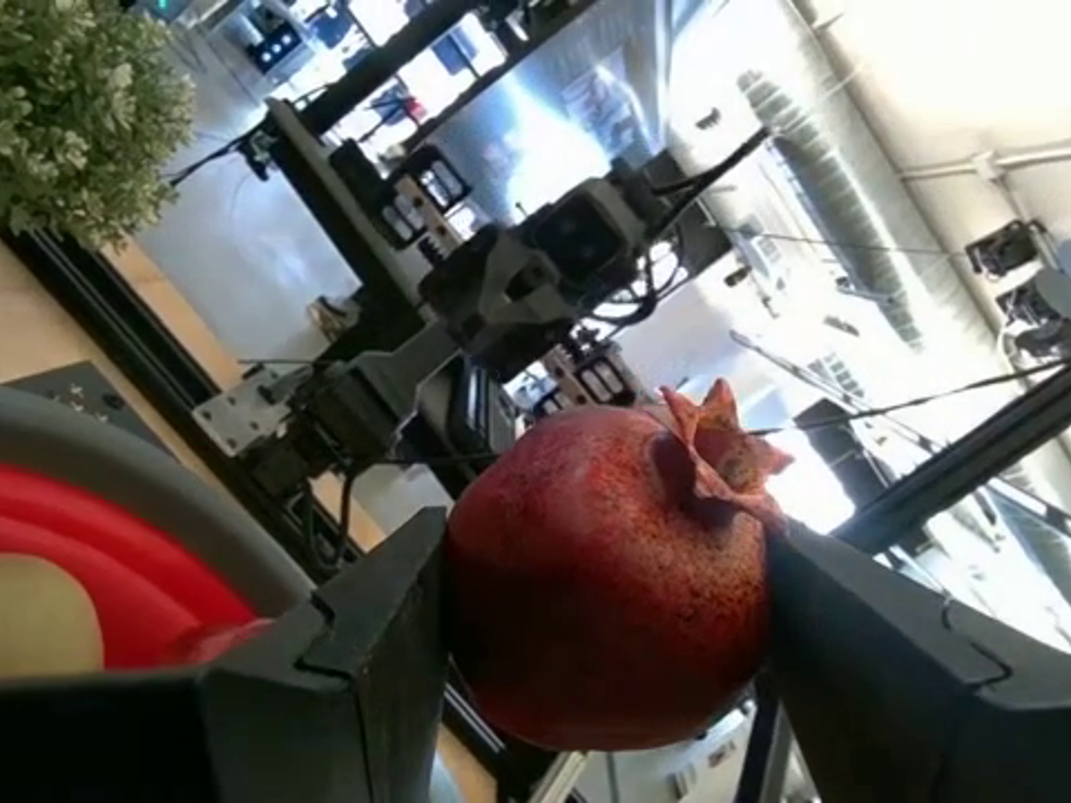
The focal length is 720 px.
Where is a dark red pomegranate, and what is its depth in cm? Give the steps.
Position in the image: (605, 547)
Edge pixels: (618, 409), (618, 748)
Size in the image = 748 - 409 = 339 px
Physical size: about 4.3 cm
Depth = focal length * physical size / size in the image = 720 * 4.3 / 339 = 9.1 cm
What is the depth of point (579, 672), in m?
0.085
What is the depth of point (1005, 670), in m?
0.060
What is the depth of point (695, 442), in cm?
9.3
